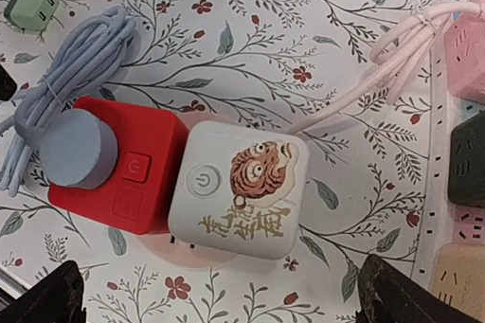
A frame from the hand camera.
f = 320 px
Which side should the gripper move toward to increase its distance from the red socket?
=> right
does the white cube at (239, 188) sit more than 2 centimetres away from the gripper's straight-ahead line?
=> No
